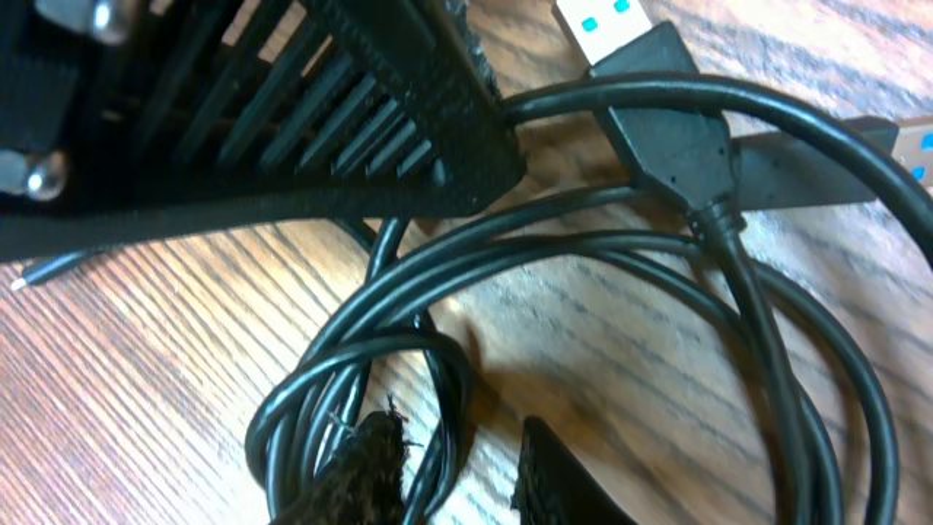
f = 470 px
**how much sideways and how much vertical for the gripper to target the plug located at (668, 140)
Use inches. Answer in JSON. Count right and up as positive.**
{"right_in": 1.3, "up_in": 2.3}

